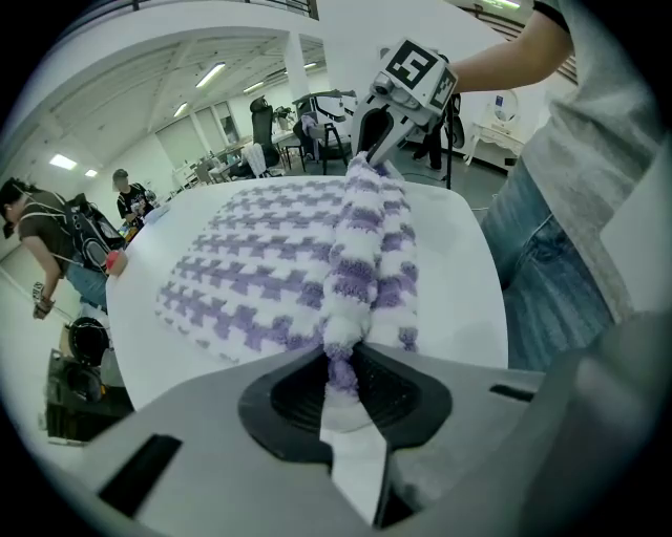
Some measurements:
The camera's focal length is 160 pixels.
### Report the depth value at the spot at (x=264, y=251). No need to be exact.
8 inches

### Report the depth value at the spot at (x=460, y=168). No need to be exact.
82 inches

### Report the depth value at the spot at (x=228, y=207). No need to be exact.
14 inches

### Report the depth value at the spot at (x=482, y=249). No need to be exact.
8 inches

### Report the depth value at the spot at (x=476, y=252). No need to be exact.
8 inches

### Report the depth value at the spot at (x=306, y=243). No need to be exact.
8 inches

